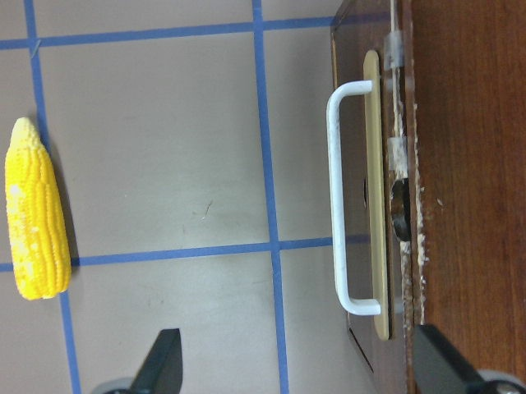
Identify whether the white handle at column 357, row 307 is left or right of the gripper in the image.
right
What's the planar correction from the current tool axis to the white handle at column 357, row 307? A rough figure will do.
5 cm right, then 3 cm down
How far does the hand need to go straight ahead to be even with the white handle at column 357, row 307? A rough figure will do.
~11 cm
